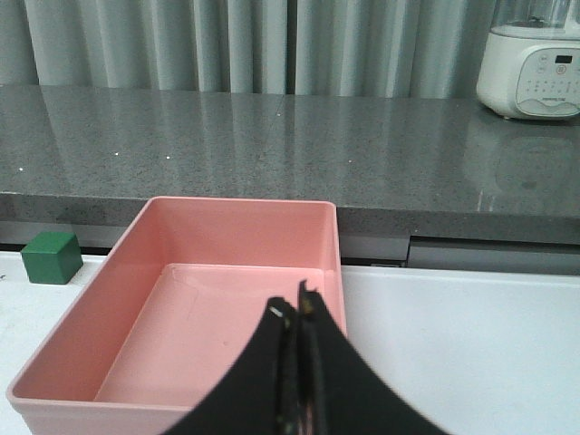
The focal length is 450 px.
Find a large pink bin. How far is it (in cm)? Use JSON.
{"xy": [168, 313], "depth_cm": 52.7}
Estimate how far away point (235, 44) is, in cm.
112.0
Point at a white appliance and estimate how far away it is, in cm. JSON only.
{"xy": [528, 81], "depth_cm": 88.3}
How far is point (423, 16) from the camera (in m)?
1.09
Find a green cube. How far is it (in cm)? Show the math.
Location: (51, 257)
Opposite edges: (51, 232), (51, 283)
Size in the image = 283 − 232 = 51 px
True size ≈ 6.7 cm
Distance = focal length × true size / size in the image = 450 × 6.7 / 51 = 59.1 cm
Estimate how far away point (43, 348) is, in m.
0.34
